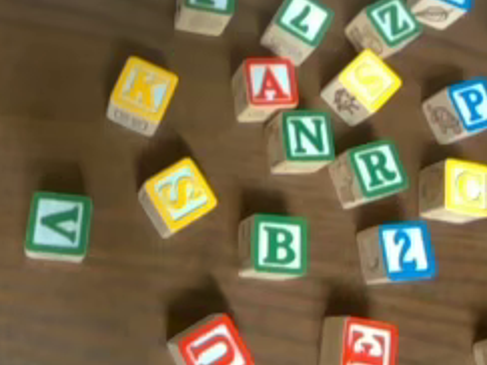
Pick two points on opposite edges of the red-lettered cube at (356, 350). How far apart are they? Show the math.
True span ≈ 3.8 cm
Edges: (322, 348), (396, 354)
Span in pixels = √((396 − 322)² + (354 − 348)²) = 74 px
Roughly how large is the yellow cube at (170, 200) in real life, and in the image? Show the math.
True span ≈ 3.5 cm
Edges: (149, 214), (205, 179)
Span in pixels = √((205 − 149)² + (214 − 179)²) = 66 px
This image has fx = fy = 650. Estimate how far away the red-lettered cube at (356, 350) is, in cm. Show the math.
Depth = focal length × true span ÷ span in pixels = 650 × 3.8 ÷ 74 = 33.4 cm
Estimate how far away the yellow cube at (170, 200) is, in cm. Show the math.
Depth = focal length × true span ÷ span in pixels = 650 × 3.5 ÷ 66 = 34.5 cm
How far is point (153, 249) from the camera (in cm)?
36.1
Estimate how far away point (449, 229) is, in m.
0.397
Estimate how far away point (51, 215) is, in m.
0.327
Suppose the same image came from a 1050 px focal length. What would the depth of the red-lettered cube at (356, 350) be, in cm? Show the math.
Depth = focal length × true span ÷ span in pixels = 1050 × 3.8 ÷ 74 = 53.9 cm
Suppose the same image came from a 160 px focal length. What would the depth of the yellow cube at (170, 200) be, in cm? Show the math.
Depth = focal length × true span ÷ span in pixels = 160 × 3.5 ÷ 66 = 8.5 cm
